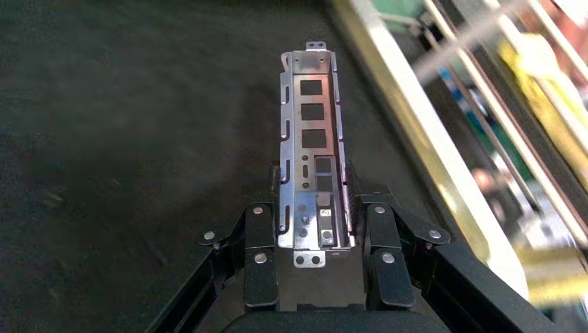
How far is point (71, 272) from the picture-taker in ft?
0.51

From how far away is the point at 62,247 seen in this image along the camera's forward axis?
0.512ft

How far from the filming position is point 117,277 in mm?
166

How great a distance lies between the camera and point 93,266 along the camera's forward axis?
0.16 m

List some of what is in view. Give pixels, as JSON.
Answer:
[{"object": "black container", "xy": [125, 138]}]

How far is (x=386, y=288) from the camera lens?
8.8cm

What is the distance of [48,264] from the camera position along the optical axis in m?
0.15

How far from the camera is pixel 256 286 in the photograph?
0.09 meters

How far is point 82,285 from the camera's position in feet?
0.51
